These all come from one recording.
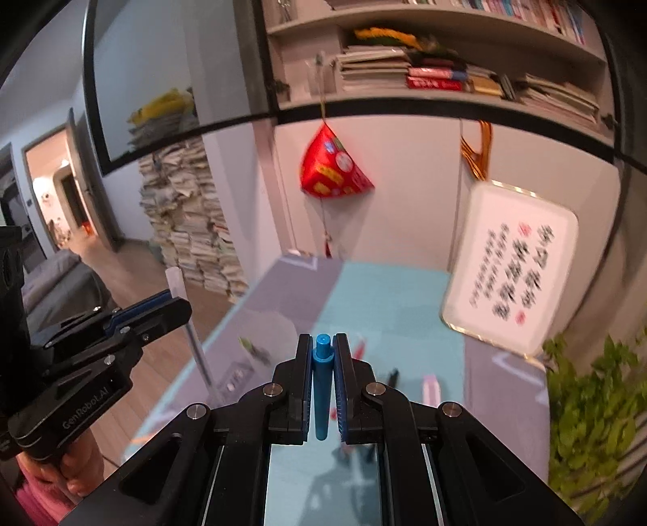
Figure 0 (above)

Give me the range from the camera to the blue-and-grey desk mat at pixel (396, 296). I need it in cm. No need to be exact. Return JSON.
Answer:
{"estimate_cm": 45}
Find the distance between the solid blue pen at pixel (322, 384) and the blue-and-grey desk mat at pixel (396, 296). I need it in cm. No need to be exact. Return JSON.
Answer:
{"estimate_cm": 36}
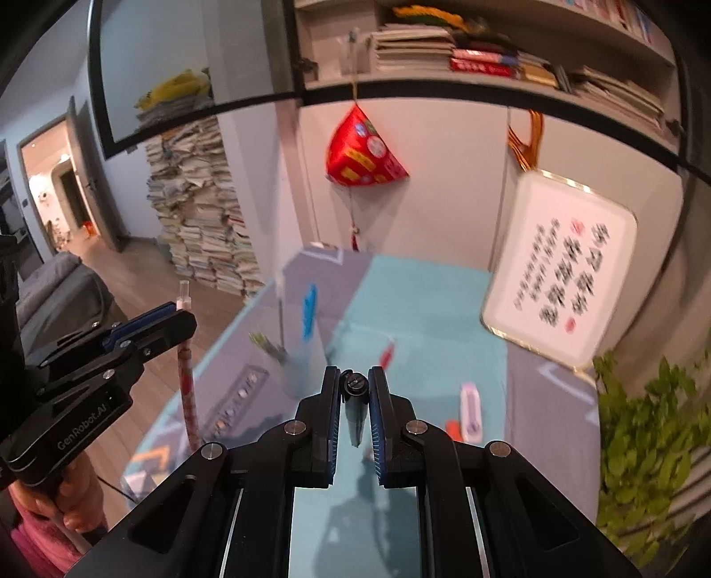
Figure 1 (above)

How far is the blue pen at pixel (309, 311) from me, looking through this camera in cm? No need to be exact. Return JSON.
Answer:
{"estimate_cm": 29}
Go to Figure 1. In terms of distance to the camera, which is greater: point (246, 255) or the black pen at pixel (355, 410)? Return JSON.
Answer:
{"estimate": "point (246, 255)"}
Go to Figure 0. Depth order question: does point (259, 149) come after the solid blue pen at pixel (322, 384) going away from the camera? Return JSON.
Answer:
{"estimate": true}
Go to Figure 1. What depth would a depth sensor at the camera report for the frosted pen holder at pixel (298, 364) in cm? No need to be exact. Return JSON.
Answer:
{"estimate_cm": 29}
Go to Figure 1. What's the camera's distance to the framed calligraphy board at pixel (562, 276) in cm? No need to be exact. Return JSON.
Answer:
{"estimate_cm": 29}
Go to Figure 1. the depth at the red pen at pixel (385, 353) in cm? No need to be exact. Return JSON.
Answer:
{"estimate_cm": 36}
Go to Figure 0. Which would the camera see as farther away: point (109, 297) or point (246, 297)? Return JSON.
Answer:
{"estimate": "point (109, 297)"}
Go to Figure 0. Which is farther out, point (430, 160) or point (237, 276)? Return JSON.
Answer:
{"estimate": "point (237, 276)"}
